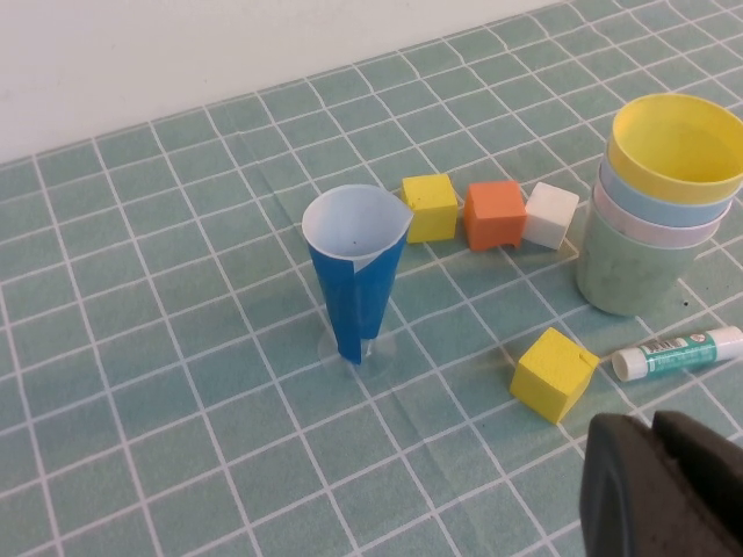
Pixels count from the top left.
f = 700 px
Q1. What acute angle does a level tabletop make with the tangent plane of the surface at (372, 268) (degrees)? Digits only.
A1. 81

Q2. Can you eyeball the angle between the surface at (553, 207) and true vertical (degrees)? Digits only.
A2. 88

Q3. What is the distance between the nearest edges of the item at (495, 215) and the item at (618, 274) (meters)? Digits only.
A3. 0.042

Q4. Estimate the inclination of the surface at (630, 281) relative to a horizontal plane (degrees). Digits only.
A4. 80

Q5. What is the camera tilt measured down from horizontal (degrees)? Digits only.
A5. 51

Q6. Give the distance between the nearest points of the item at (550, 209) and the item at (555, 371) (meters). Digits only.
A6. 0.098

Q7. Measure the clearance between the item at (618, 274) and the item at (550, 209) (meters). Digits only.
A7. 0.030

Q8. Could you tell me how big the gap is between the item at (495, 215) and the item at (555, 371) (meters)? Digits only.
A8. 0.095

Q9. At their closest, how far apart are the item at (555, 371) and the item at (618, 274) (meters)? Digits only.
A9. 0.049

